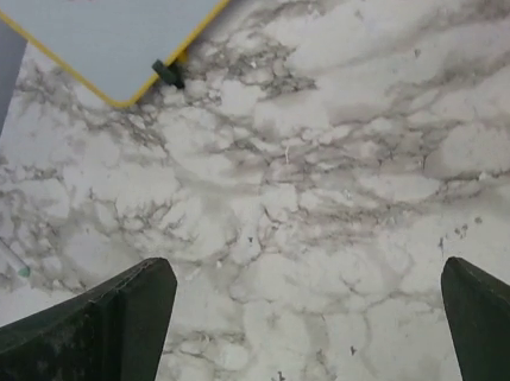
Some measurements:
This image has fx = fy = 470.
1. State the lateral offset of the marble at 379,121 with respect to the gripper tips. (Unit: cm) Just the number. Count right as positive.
6.0
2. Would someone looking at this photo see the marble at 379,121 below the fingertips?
no
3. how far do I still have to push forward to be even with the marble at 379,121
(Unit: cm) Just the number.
26.3
